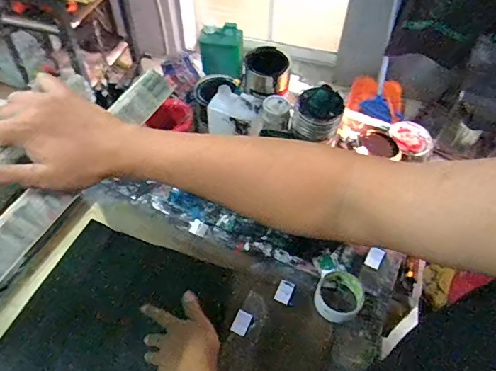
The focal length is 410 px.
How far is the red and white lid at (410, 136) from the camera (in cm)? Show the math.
Edges: (389, 136), (431, 136)
Physical size ≈ 10.4 cm
Apparent size = 431 - 389 = 42 px
Depth = focal length · physical size / apparent size = 410 · 10.4 / 42 = 101.5 cm
